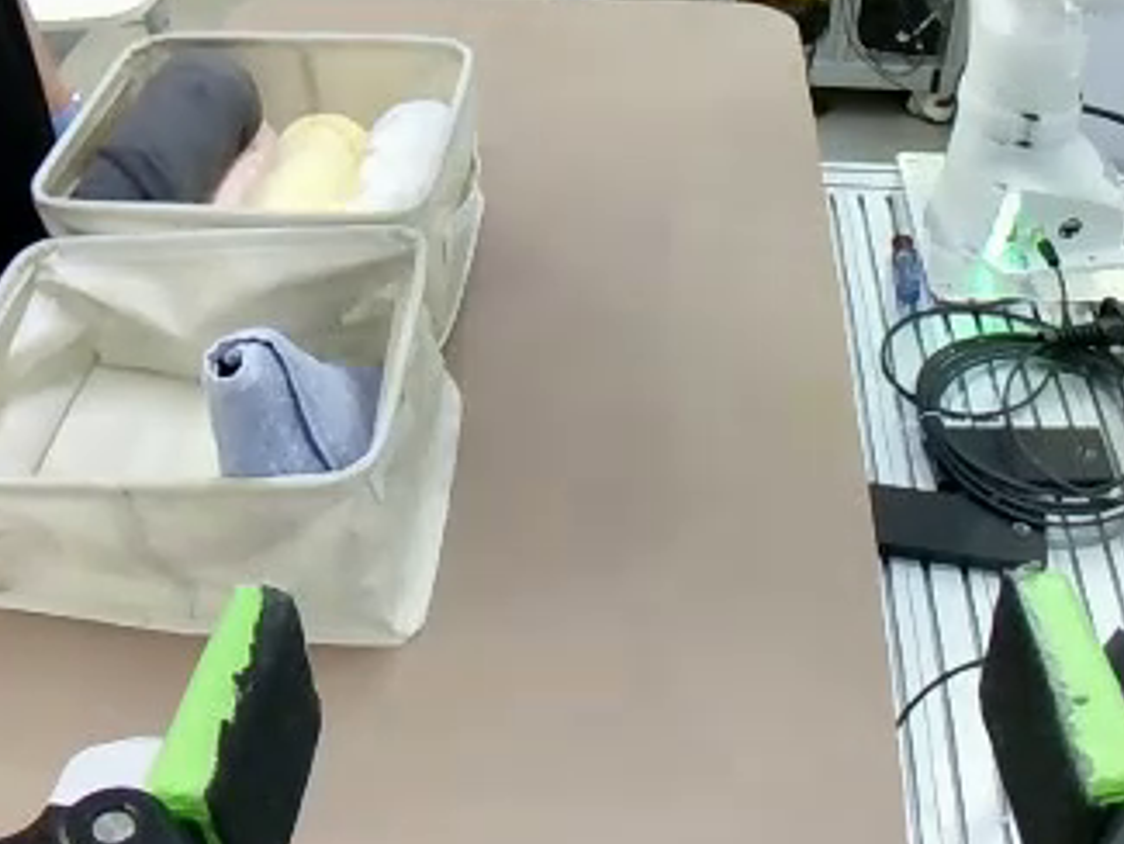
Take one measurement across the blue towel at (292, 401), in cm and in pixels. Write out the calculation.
Physical size: about 6.6 cm
Edges: (292, 344), (292, 475)
Apparent size = 475 - 344 = 131 px
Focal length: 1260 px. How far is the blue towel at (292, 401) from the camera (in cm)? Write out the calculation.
Distance = focal length * physical size / apparent size = 1260 * 6.6 / 131 = 63.5 cm
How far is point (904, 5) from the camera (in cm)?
281.1
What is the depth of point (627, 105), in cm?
111.7
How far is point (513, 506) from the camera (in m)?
0.756
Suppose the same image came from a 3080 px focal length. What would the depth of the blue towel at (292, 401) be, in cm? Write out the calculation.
Distance = focal length * physical size / apparent size = 3080 * 6.6 / 131 = 155.2 cm
